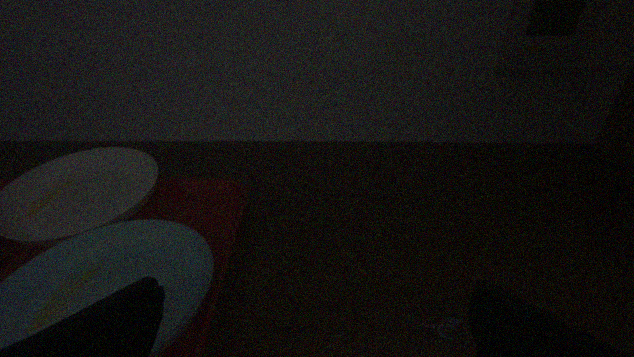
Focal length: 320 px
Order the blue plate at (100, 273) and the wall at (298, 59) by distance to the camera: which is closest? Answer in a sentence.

It looks like the blue plate is nearer.

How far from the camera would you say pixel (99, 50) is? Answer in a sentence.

It's 0.544m away.

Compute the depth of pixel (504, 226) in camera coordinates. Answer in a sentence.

It's roughly 0.398m from the lens.

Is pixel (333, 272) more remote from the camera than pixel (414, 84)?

no

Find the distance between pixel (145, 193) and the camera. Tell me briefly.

Around 0.423m.

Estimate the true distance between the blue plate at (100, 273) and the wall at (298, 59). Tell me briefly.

Roughly 0.421m.

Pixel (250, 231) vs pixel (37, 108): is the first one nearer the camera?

yes

